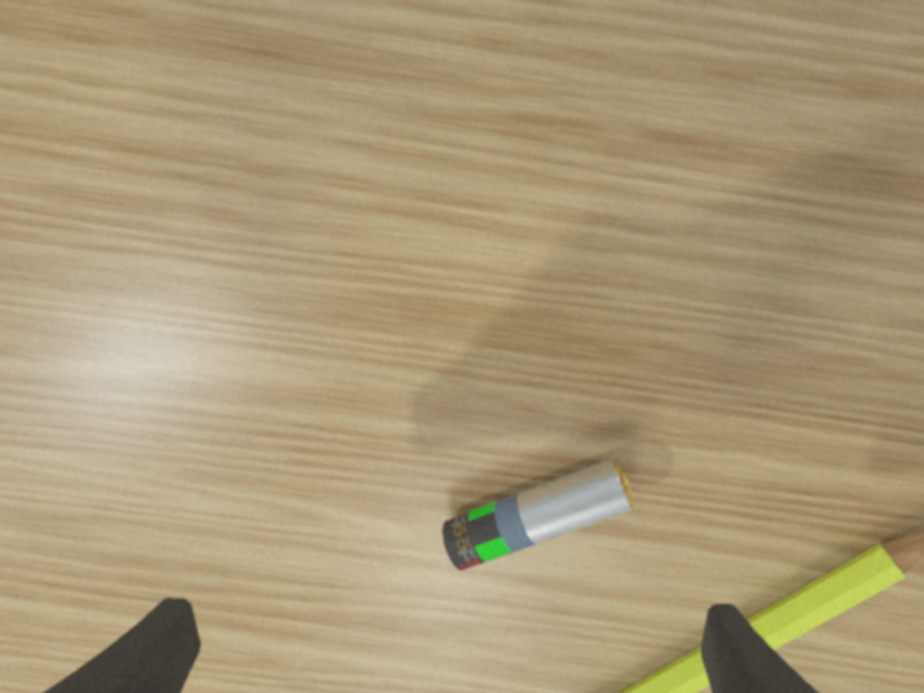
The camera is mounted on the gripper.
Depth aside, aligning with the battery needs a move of 20 mm right and 2 mm up.
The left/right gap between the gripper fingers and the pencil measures 87 mm right.
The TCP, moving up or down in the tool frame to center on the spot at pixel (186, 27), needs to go 113 mm up.
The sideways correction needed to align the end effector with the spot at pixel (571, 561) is 31 mm right.
